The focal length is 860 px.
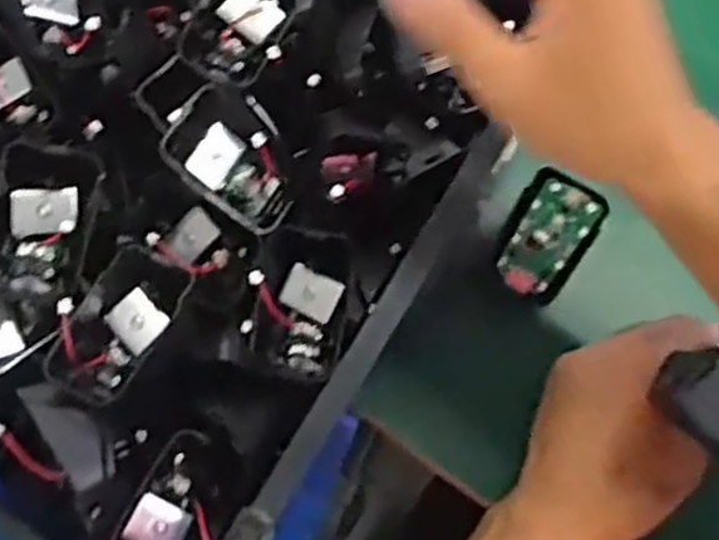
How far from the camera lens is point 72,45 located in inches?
16.26

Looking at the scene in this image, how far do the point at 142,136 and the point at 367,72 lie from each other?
0.120 m

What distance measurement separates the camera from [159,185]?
1.397 ft

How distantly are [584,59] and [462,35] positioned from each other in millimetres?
46

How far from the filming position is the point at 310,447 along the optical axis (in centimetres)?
39.4

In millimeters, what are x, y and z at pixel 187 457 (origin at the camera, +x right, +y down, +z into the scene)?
(-79, 83, 401)

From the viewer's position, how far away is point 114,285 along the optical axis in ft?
1.290

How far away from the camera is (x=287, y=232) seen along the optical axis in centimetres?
41.1

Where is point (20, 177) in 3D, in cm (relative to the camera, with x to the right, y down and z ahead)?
(-15.2, -4.3, 37.6)

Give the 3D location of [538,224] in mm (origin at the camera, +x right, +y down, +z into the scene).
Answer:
(95, -27, 465)

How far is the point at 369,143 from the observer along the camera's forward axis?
40.7 centimetres

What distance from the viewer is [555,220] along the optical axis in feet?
1.518

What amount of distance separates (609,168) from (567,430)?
0.522 feet

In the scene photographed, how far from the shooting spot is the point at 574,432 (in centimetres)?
43.2

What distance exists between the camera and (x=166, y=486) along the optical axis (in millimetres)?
398
